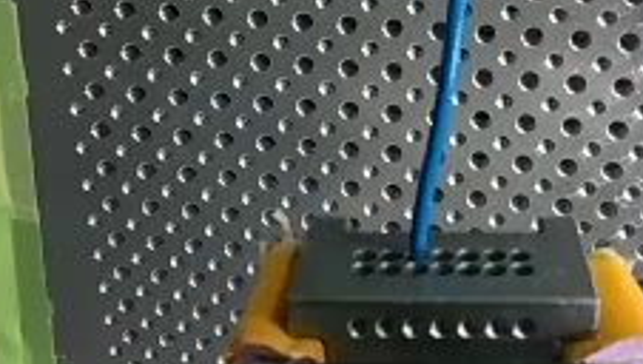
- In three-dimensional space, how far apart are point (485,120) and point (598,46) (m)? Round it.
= 0.06
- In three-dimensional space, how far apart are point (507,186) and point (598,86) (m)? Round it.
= 0.06
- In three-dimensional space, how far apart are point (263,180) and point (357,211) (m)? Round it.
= 0.05
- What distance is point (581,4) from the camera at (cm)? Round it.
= 34
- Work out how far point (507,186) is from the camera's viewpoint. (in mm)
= 387
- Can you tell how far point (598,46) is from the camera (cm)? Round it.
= 35
